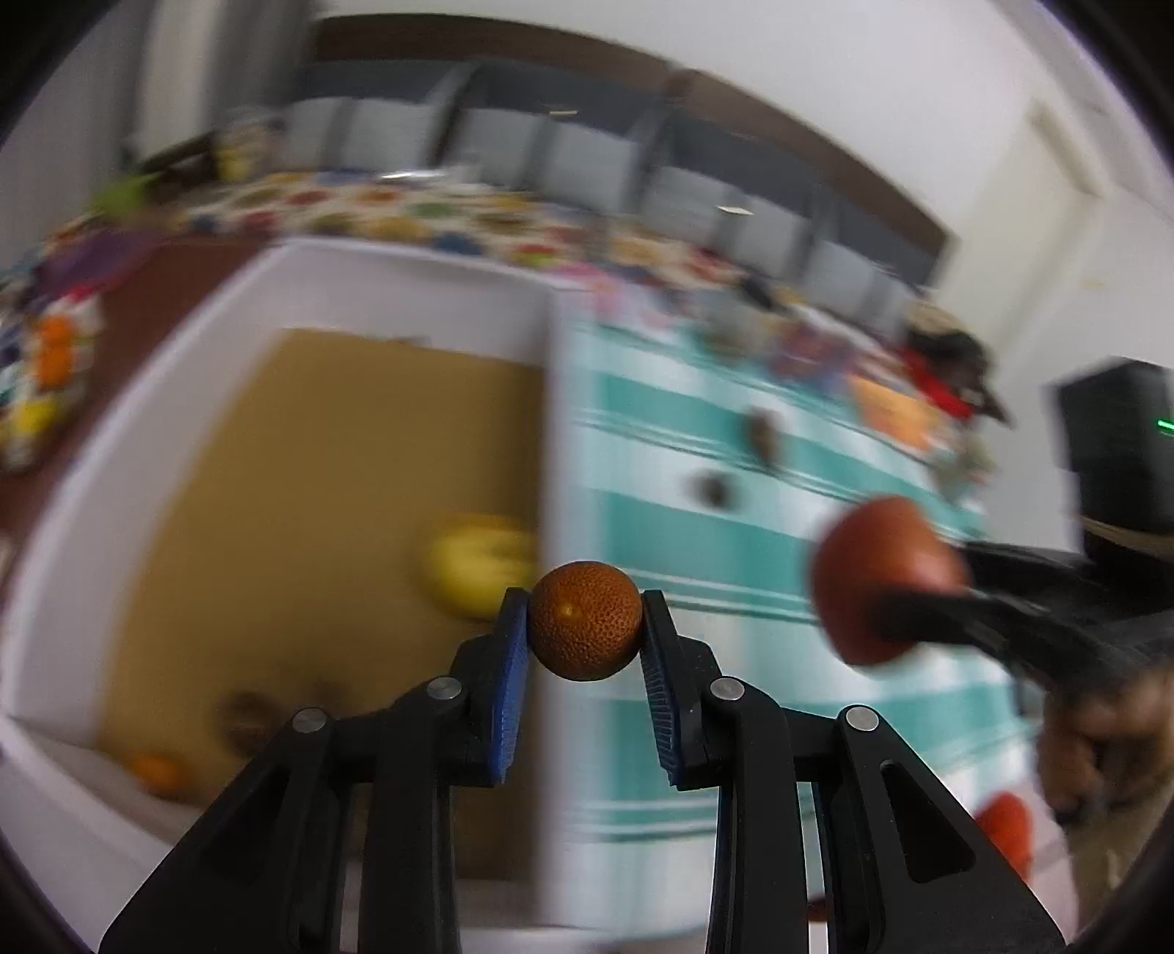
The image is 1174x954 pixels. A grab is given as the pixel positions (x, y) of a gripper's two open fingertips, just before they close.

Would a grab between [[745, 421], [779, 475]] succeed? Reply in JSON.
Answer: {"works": true}

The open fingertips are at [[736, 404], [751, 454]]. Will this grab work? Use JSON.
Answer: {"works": false, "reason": "slips"}

